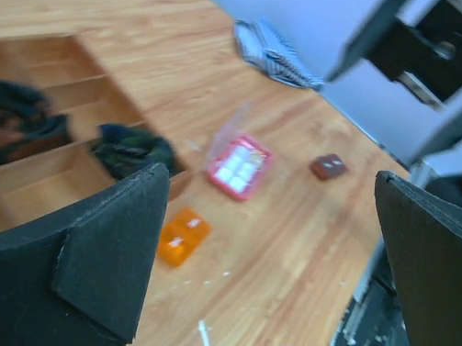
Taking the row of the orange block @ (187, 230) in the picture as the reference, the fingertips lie above it.
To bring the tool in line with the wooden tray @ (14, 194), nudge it left.
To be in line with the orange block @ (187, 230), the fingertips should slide 3.5 inches left.
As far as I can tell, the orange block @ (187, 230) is 15.2 inches from the camera.
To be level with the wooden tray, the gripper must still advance 3.3 inches.
